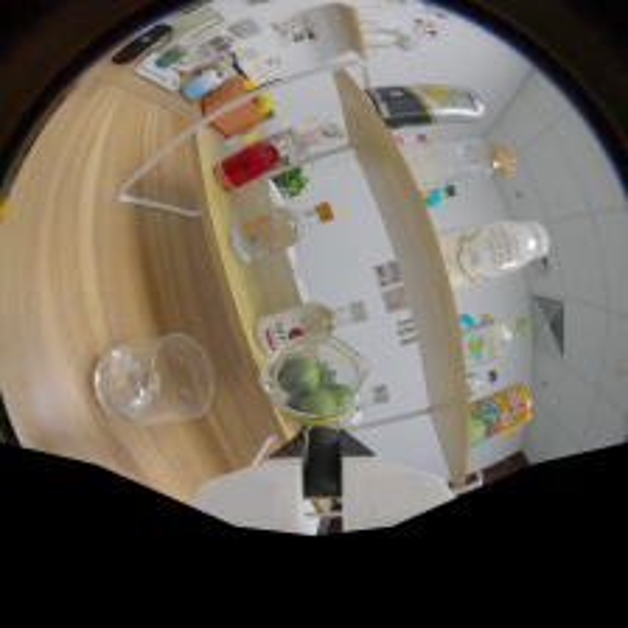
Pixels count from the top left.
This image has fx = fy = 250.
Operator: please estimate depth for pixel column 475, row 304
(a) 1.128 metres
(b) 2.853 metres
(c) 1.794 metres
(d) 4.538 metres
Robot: c
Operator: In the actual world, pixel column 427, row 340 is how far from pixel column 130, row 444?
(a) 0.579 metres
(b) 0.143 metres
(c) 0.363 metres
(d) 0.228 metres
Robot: c
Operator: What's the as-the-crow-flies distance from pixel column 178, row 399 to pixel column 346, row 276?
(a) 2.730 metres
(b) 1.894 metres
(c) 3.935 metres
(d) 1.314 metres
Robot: b
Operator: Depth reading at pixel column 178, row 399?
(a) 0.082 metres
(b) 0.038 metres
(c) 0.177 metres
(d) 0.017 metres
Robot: c
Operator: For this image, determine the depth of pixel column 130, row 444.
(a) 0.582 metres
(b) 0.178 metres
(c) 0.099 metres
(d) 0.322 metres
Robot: b
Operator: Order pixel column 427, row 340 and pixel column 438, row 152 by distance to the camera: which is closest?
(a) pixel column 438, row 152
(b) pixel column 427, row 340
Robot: a
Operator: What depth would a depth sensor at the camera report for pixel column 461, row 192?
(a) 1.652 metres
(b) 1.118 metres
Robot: a
